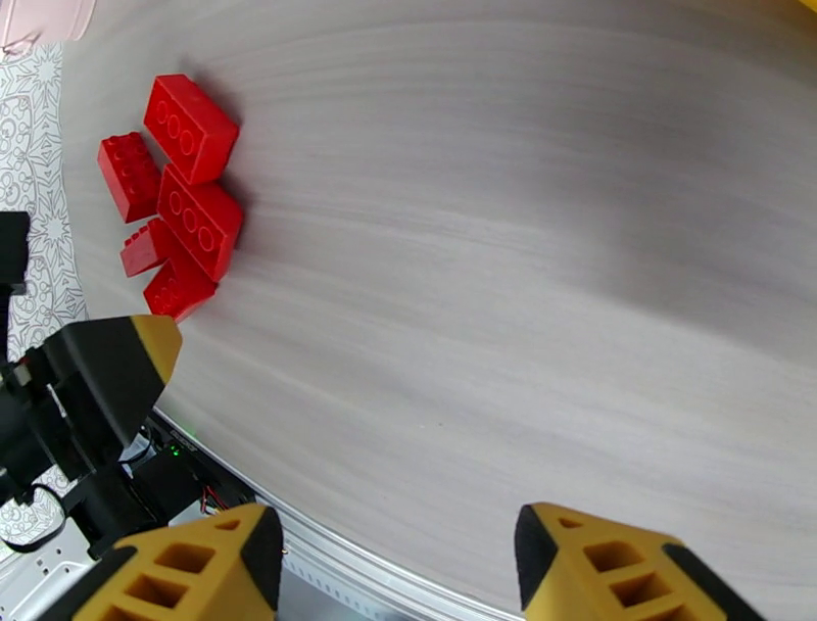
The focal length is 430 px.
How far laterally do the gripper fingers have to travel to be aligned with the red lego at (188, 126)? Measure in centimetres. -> 10.6 centimetres to the left
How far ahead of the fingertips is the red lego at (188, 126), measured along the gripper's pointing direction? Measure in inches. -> About 5.3 inches
